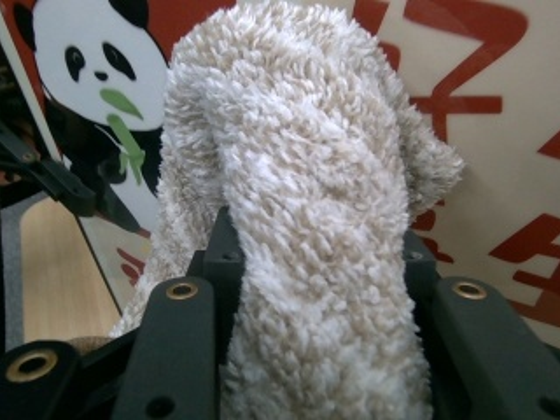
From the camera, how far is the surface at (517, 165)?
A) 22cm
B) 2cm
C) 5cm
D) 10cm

D) 10cm

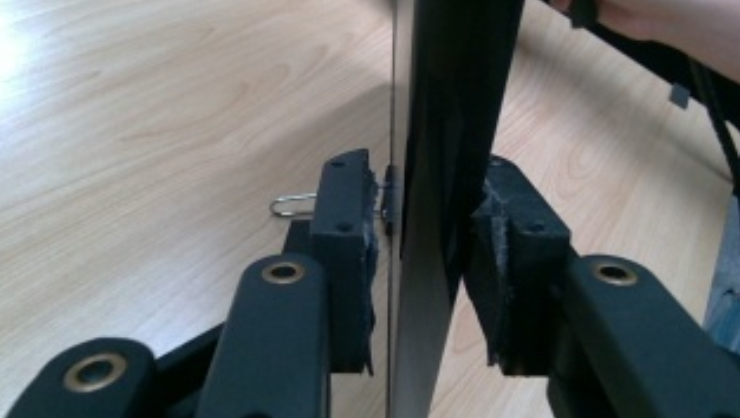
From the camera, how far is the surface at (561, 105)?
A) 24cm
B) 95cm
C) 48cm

C) 48cm

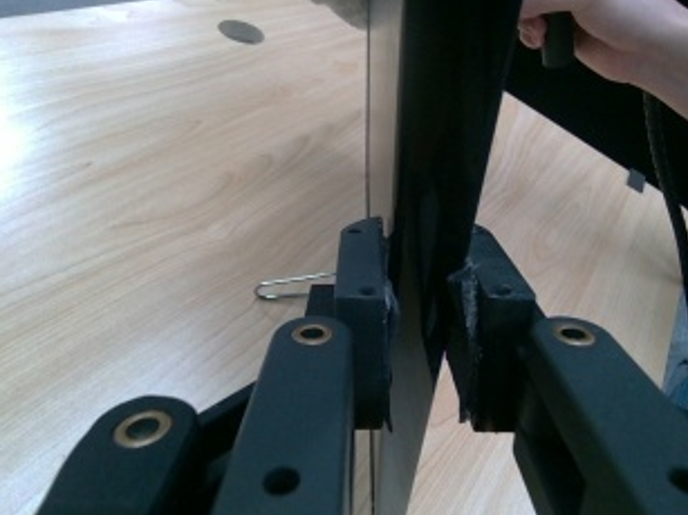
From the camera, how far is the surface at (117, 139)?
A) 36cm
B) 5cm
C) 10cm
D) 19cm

A) 36cm

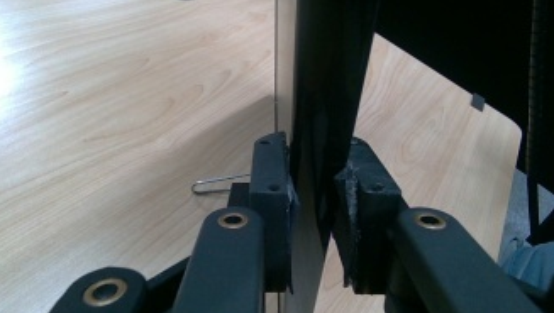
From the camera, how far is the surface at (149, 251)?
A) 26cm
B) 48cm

A) 26cm

